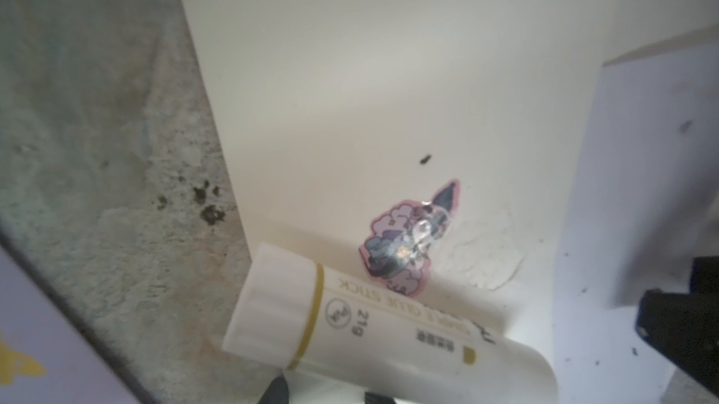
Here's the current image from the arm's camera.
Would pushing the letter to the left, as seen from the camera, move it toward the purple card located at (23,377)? yes
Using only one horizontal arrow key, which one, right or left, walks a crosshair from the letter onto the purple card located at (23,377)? left
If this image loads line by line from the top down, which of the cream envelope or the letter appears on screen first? the cream envelope
